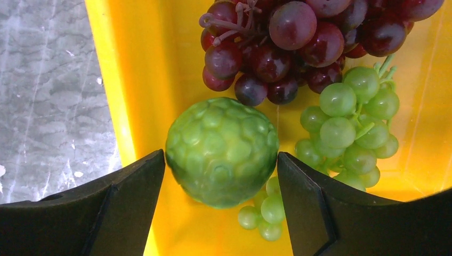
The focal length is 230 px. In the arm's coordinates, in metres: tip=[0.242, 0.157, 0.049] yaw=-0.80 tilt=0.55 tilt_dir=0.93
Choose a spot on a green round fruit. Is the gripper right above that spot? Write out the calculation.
Green round fruit: pixel (223, 141)
Going straight down, the gripper lands at: (221, 155)
Gap right in the image ≈ 0.005 m
Gap up in the image ≈ 0.020 m
Image right, in the arm's axes = (cos(yaw), sin(yaw)) = (cos(-0.80), sin(-0.80)) = (0.697, -0.717)
Image up, in the arm's axes = (-sin(yaw), cos(yaw)) = (0.717, 0.697)
Move = gap right × image right + gap up × image up = 0.005 × (0.697, -0.717) + 0.020 × (0.717, 0.697) = (0.018, 0.010) m
Goal = tip + move = (0.242, 0.157) + (0.018, 0.010) = (0.260, 0.167) m
Distance to move = √(0.018² + 0.010²) = 0.021 m
Lined up (within 0.02 m)? 0.021 ≥ 0.02, so no
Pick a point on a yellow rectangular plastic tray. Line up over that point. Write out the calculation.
Yellow rectangular plastic tray: pixel (146, 30)
Going straight down, the gripper lands at: (221, 155)
Gap right in the image ≈ -0.044 m
Gap up in the image ≈ 0.076 m
Image right, in the arm's axes = (cos(yaw), sin(yaw)) = (cos(-0.80), sin(-0.80)) = (0.697, -0.717)
Image up, in the arm's axes = (-sin(yaw), cos(yaw)) = (0.717, 0.697)
Move = gap right × image right + gap up × image up = -0.044 × (0.697, -0.717) + 0.076 × (0.717, 0.697) = (0.024, 0.085) m
Goal = tip + move = (0.242, 0.157) + (0.024, 0.085) = (0.266, 0.242) m
Distance to move = √(0.024² + 0.085²) = 0.088 m
Lined up before the move (within 0.02 m)? 0.088 ≥ 0.02, so no
